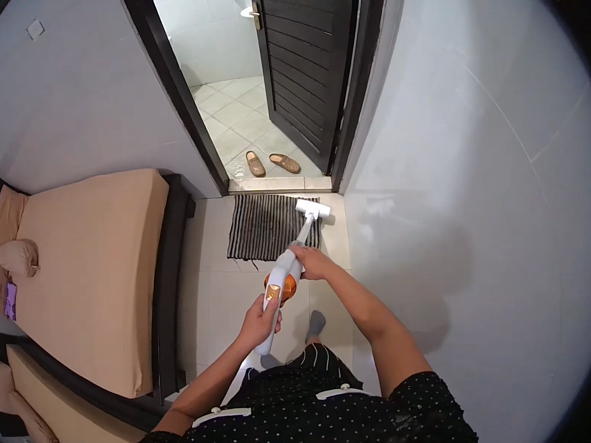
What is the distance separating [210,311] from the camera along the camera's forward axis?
117.7 cm

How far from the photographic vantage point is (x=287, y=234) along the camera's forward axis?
143.2cm

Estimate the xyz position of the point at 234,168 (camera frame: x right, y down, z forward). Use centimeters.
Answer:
(-42.6, -37.4, 152.8)

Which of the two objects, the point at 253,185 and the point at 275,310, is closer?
the point at 275,310

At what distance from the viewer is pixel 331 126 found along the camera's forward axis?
3.743 ft

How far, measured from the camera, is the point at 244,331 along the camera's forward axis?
1.209ft

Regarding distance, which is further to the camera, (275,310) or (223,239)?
(223,239)

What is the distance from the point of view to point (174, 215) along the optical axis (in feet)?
3.583

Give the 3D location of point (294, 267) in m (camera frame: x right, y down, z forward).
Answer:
(-0.002, 0.108, 0.529)

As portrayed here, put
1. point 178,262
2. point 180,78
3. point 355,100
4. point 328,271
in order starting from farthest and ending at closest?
point 178,262 > point 355,100 > point 180,78 > point 328,271

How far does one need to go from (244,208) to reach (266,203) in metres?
0.149

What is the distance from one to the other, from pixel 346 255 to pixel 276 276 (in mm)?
918

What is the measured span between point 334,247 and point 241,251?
0.554 meters

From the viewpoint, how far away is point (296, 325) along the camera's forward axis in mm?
1175

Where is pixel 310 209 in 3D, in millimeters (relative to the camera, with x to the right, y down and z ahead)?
(90, -72, 1346)

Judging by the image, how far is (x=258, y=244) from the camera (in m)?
1.381

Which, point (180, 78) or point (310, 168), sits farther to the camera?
point (310, 168)

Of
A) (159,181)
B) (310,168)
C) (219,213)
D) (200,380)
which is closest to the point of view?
(200,380)

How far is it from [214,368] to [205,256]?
105.4cm

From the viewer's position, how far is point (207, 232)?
1.357 meters

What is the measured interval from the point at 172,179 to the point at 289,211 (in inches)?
29.13

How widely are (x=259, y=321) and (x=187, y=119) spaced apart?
2.881 feet

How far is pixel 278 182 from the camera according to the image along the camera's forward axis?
1.482 metres
